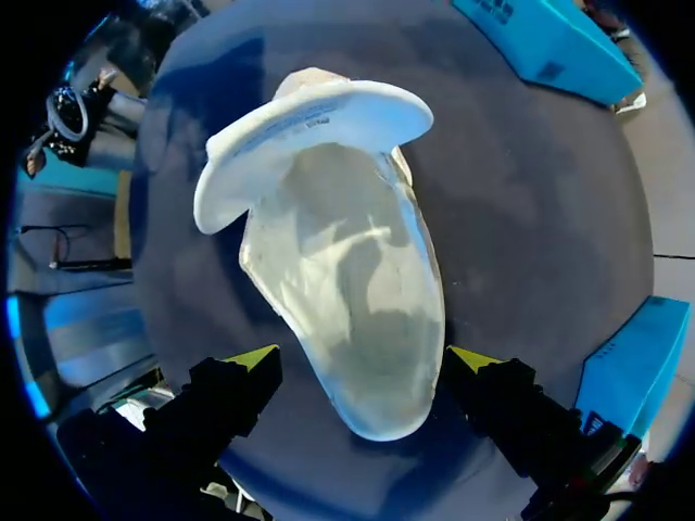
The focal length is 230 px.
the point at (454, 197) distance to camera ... 195mm
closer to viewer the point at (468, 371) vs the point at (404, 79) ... the point at (468, 371)
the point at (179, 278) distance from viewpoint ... 219mm
